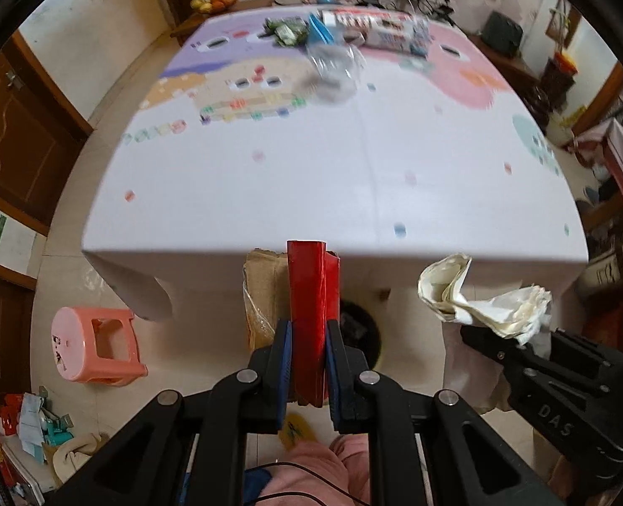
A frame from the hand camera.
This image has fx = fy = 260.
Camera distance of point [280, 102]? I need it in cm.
approximately 26.5 centimetres
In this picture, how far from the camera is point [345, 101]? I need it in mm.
approximately 264 millimetres
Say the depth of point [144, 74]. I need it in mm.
approximately 1476 millimetres
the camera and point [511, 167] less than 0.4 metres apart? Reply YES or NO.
YES
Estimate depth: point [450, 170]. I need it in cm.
approximately 23.0 centimetres
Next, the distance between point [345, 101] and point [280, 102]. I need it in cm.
approximately 7.6 centimetres
